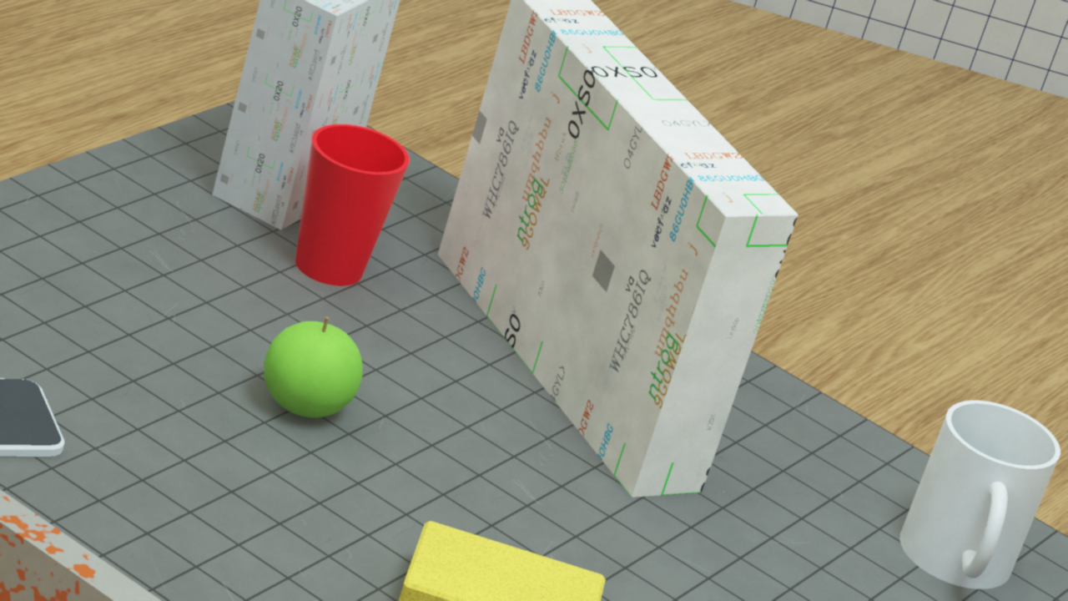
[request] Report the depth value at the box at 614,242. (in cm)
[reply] 205 cm
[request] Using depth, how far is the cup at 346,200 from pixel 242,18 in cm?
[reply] 197 cm
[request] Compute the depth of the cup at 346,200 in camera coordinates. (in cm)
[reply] 214 cm
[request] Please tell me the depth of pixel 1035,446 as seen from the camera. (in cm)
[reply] 207 cm
